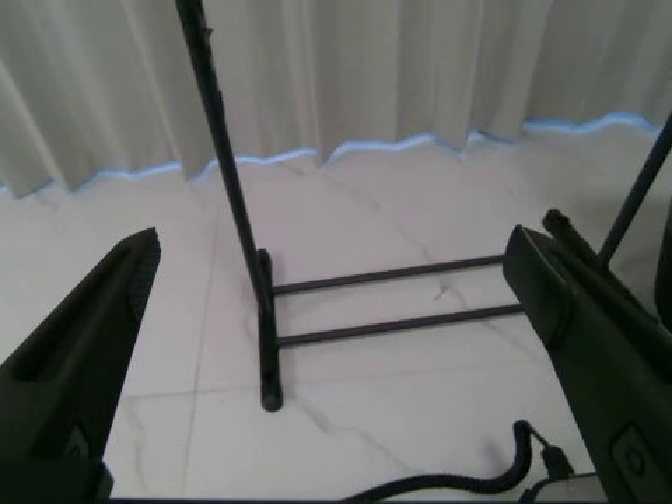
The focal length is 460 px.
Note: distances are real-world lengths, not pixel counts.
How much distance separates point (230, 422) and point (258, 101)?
2.987ft

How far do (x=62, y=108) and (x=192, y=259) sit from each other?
0.65 meters

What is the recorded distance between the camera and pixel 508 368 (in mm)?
874

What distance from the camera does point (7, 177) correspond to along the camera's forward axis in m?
1.30

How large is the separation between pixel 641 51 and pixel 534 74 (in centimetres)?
30.3

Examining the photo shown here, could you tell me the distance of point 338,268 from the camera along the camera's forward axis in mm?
1084

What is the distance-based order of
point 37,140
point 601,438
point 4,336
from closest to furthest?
1. point 601,438
2. point 4,336
3. point 37,140

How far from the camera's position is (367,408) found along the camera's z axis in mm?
821

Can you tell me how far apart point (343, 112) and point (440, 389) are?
34.42 inches

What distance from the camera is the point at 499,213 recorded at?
3.967 ft

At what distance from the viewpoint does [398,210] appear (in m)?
1.24

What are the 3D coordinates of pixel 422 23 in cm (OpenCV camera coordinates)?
(23.0, -61.5, 123.3)

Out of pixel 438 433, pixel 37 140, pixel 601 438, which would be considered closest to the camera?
pixel 601 438

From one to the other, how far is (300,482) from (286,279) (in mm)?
462

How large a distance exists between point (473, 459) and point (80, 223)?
116.5cm

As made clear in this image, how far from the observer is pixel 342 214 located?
4.035ft

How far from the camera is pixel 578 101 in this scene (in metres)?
1.42

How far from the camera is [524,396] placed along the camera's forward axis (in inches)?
32.70

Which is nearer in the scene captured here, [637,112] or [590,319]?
[590,319]

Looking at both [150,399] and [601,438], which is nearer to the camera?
[601,438]

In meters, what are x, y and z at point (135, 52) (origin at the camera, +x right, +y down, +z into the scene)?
(-0.537, -0.536, 1.163)

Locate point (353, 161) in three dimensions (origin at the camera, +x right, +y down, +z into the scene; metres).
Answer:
(0.053, -0.280, 1.416)
